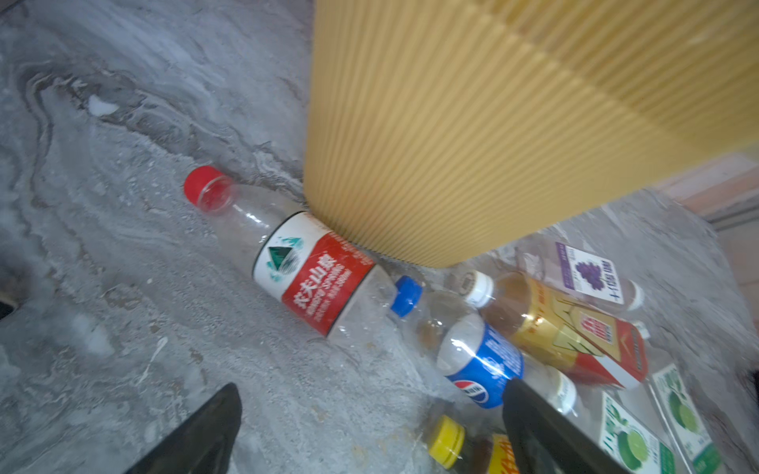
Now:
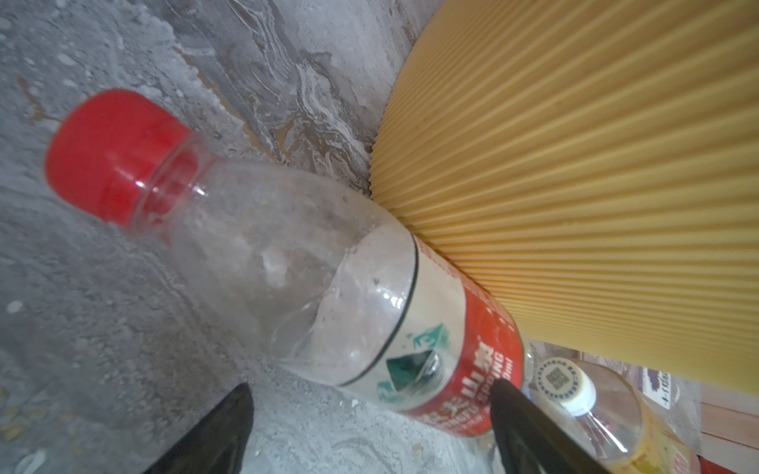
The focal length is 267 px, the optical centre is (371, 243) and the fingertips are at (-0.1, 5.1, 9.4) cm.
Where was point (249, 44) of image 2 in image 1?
[227, 152]
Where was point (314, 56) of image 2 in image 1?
[261, 145]
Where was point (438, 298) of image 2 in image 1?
[301, 229]
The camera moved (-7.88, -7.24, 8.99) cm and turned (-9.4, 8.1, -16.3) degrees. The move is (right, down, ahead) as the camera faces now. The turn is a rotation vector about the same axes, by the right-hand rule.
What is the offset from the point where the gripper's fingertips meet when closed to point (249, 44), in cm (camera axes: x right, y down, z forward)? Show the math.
In image 1: (227, 152)
Lens distortion: small
Corrected for the turn = (227, 152) rotated by (9.4, -8.1, 16.3) degrees = (203, 38)
Parallax in x = 203 - 249 = -46 px
Pixels from centre = 203 - 371 = -168 px
Depth = (focal length * move right - pixels from centre * move ahead) / parallax = (267 * (-7.88) - (-168) * 8.99) / (-46) = (-2103.96 - (-1510.32)) / (-46) = -593.64 / (-46) = 12.9 cm
Right of the camera ≈ -5.9 cm
Down from the camera ≈ -9.1 cm
Offset = (right, down, depth) - fingertips = (-5.9, -9.1, 12.9) - (-0.1, 5.1, 9.4) = (-5.8, -14.2, 3.5) cm
Is that point where the fingertips would close? no
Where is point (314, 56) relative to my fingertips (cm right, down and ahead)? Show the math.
In image 1: (261, 145)
Lens distortion: small
Corrected for the turn = (261, 145) rotated by (9.4, -8.1, 16.3) degrees = (247, 45)
Parallax in x = 247 - 314 = -67 px
Pixels from centre = 247 - 371 = -124 px
Depth = (focal length * move right - pixels from centre * move ahead) / parallax = (267 * (-7.88) - (-124) * 8.99) / (-67) = (-2103.96 - (-1114.76)) / (-67) = -989.2 / (-67) = 14.8 cm
Right of the camera ≈ -3.2 cm
Down from the camera ≈ -9.7 cm
Offset = (right, down, depth) - fingertips = (-3.2, -9.7, 14.8) - (-0.1, 5.1, 9.4) = (-3.1, -14.8, 5.4) cm
Is that point where the fingertips would close? no
